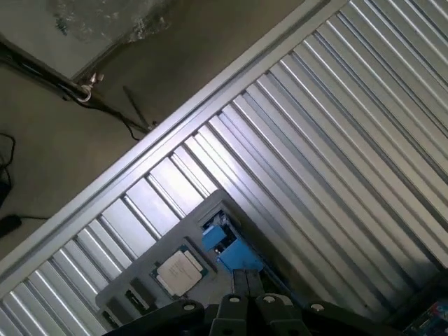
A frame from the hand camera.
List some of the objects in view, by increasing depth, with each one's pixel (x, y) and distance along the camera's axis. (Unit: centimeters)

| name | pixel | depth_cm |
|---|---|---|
| blue plastic part | [238, 255] | 17.9 |
| blue plastic part | [213, 235] | 17.9 |
| clear plastic bag | [89, 21] | 101.8 |

